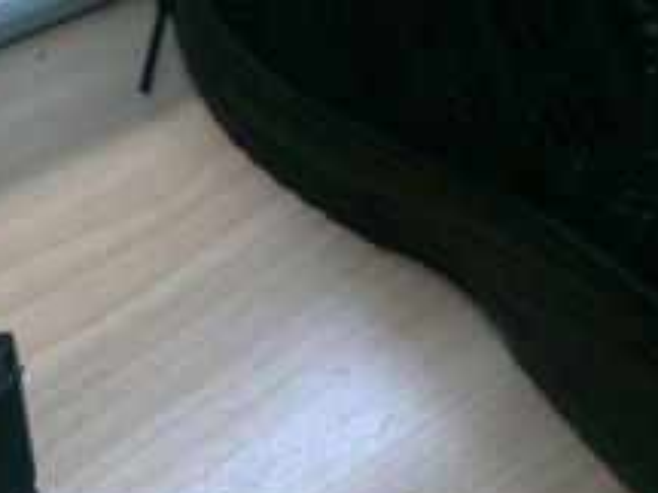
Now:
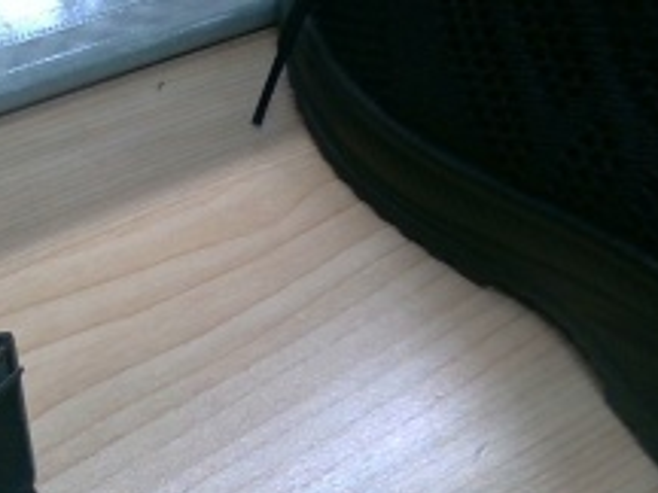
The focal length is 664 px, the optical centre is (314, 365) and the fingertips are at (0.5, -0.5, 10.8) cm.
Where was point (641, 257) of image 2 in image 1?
[529, 210]
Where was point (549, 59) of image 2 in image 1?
[423, 4]
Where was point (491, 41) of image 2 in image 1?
out of view
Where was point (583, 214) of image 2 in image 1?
[470, 169]
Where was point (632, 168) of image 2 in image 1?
[510, 115]
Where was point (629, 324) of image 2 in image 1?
[526, 281]
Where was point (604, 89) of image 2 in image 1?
[477, 31]
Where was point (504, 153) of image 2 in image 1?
[387, 108]
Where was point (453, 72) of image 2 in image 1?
[329, 23]
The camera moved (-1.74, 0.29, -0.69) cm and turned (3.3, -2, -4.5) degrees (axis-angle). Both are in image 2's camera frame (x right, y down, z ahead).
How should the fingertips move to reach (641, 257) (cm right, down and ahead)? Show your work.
Match in image 1: (529, 210)
Lens distortion: small
With the camera's turn undone = (529, 210) rotated by (-3.3, 2, 4.5) degrees = (562, 266)
Disparity in x = 562 - 641 = -79 px
Pixels from centre = 562 - 314 = 248 px
Depth = (focal length * move right - pixels from centre * move ahead) / disparity = (664 * (-1.74) - 248 * (-0.69)) / (-79) = (-1155.36 - (-171.12)) / (-79) = -984.24 / (-79) = 12.5 cm
Right of the camera = (x - centre x) * depth / focal length = (641 - 314) * 12.5 / 664 = 6.2 cm
Down from the camera = (y - centre y) * depth / focal length = (257 - 365) * 12.5 / 664 = -2.0 cm
From the fingertips = (right, down, depth) - fingertips = (6.2, -2.0, 12.5) - (0.5, -0.5, 10.8) = (5.7, -1.5, 1.7) cm
Between the fingers? no
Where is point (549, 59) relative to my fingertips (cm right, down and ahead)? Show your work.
Match in image 1: (423, 4)
Lens distortion: small
With the camera's turn undone = (423, 4) rotated by (-3.3, 2, 4.5) degrees = (469, 60)
Disparity in x = 469 - 549 = -80 px
Pixels from centre = 469 - 314 = 155 px
Depth = (focal length * move right - pixels from centre * move ahead) / disparity = (664 * (-1.74) - 155 * (-0.69)) / (-80) = (-1155.36 - (-106.95)) / (-80) = -1048.41 / (-80) = 13.1 cm
Right of the camera = (x - centre x) * depth / focal length = (549 - 314) * 13.1 / 664 = 4.6 cm
Down from the camera = (y - centre y) * depth / focal length = (59 - 365) * 13.1 / 664 = -6.0 cm
From the fingertips = (right, down, depth) - fingertips = (4.6, -6.0, 13.1) - (0.5, -0.5, 10.8) = (4.1, -5.5, 2.3) cm
Between the fingers? no
